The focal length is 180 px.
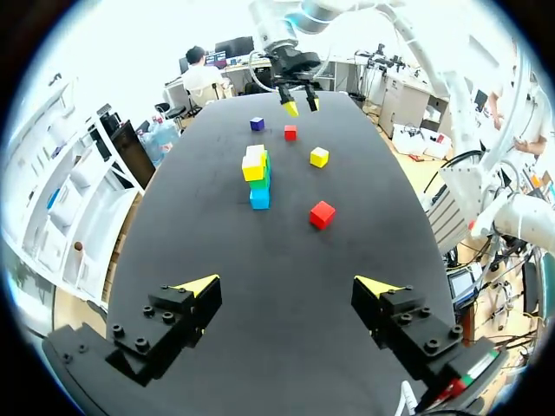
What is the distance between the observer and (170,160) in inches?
18.15

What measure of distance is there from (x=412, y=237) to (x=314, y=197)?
0.21 meters

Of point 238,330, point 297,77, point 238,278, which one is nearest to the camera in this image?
point 238,330

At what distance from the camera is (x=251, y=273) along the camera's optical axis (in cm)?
26.7

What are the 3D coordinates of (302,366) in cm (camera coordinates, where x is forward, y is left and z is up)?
(18.0, -2.2, -20.7)

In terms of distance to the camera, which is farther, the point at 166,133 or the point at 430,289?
the point at 166,133

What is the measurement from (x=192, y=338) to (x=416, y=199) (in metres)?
0.44

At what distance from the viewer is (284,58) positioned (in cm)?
30.8

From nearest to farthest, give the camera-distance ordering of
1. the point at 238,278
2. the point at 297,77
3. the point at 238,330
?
the point at 238,330
the point at 238,278
the point at 297,77

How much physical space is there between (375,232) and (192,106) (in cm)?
291.9

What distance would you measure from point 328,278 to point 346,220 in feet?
0.37

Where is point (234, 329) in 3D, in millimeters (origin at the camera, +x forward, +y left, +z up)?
(215, 73, -168)

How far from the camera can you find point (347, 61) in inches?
70.15

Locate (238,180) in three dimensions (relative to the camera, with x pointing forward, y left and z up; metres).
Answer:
(0.386, 0.102, 0.069)

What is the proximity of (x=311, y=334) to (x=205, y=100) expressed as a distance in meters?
2.32

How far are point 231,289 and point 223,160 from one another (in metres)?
0.32

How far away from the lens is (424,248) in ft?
0.87

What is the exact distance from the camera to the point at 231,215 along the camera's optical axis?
0.33 meters

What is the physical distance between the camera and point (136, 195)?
58.16 inches

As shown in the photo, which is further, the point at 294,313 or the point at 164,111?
the point at 164,111

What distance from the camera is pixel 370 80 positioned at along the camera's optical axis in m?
1.91

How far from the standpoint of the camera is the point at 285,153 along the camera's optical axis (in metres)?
0.43
